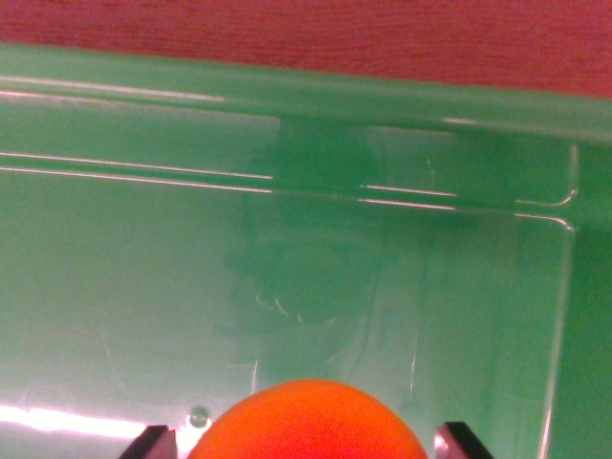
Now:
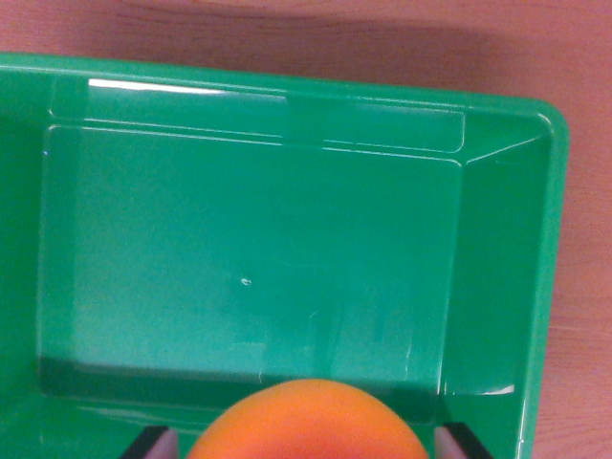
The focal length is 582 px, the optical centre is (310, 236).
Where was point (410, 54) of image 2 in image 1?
[484, 33]
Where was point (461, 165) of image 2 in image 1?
[569, 226]
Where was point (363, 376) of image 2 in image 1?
out of view
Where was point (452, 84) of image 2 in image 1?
[556, 86]
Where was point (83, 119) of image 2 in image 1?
out of view
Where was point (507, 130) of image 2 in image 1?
out of view
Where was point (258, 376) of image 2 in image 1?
out of view
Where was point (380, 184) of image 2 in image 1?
[428, 257]
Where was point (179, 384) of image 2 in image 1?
out of view
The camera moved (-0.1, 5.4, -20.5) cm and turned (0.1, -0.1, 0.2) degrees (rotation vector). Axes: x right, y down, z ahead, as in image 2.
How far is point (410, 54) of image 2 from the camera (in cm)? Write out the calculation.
Same point in image 1: (484, 33)
Lens distortion: small
With the camera's turn undone = (484, 33) rotated by (-0.1, 0.1, -0.2) degrees = (484, 33)
Disparity in x = 484 − 410 = 74 px
Pixels from centre = 484 − 310 = 174 px
Depth = (focal length × move right − pixels from centre × move ahead) ÷ disparity = (582 × (-0.1) − 174 × (-20.5)) ÷ 74 = (-58.2 − (-3567)) ÷ 74 = 3508.8 ÷ 74 = 47.4 cm
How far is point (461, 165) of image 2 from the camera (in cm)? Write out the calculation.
Same point in image 1: (569, 226)
Lens distortion: small
With the camera's turn undone = (569, 226) rotated by (-0.1, 0.1, -0.2) degrees = (570, 226)
Disparity in x = 570 − 461 = 109 px
Pixels from centre = 570 − 310 = 260 px
Depth = (focal length × move right − pixels from centre × move ahead) ÷ disparity = (582 × (-0.1) − 260 × (-20.5)) ÷ 109 = (-58.2 − (-5330)) ÷ 109 = 5271.8 ÷ 109 = 48.4 cm
